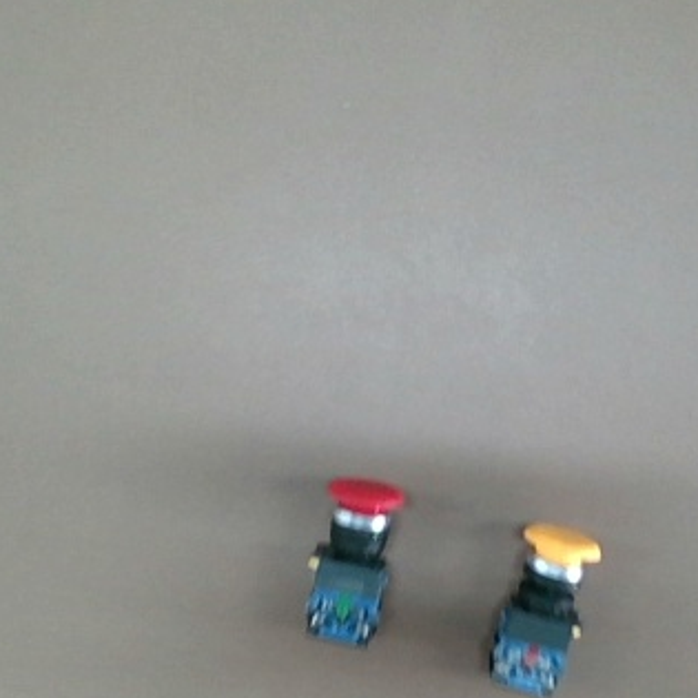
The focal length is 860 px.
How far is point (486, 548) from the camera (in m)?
0.444
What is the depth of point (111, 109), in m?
0.422
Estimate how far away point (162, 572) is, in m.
0.451
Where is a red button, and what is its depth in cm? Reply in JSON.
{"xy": [362, 497], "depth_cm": 41.8}
